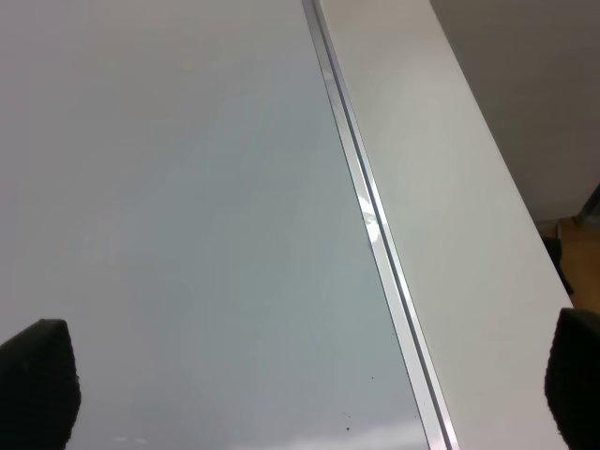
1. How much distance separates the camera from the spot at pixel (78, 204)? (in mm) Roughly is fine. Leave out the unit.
459
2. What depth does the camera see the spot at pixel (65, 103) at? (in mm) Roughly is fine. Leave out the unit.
530
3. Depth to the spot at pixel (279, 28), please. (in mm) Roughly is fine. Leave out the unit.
622
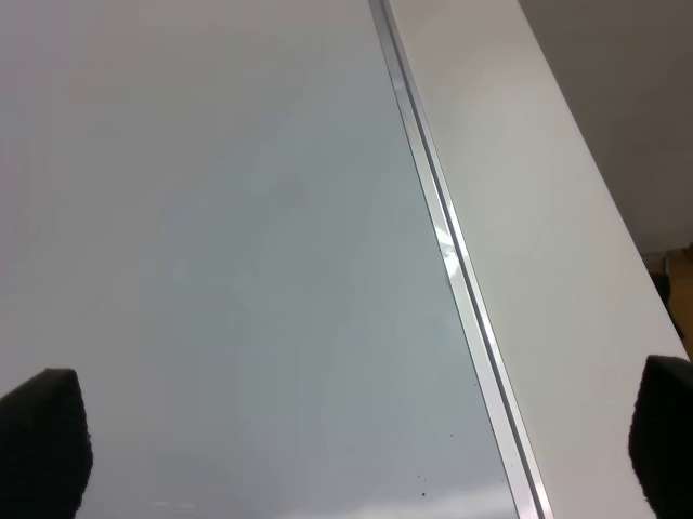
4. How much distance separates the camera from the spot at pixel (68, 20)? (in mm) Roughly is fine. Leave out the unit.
618
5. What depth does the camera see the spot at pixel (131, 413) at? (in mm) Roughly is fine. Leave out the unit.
386
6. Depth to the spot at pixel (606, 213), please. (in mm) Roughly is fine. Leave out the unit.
489
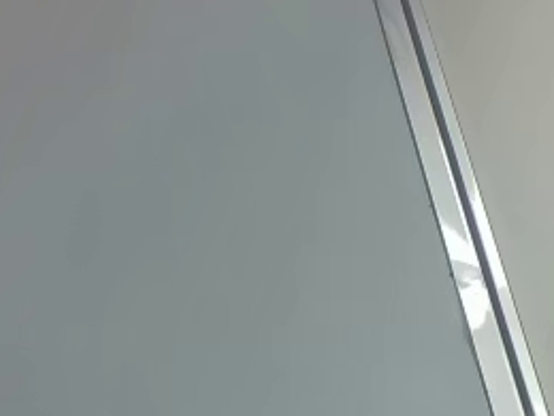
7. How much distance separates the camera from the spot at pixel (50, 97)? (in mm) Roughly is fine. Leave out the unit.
517
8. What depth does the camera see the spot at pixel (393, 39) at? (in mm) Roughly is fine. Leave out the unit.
545
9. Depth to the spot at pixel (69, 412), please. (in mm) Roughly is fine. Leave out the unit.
423
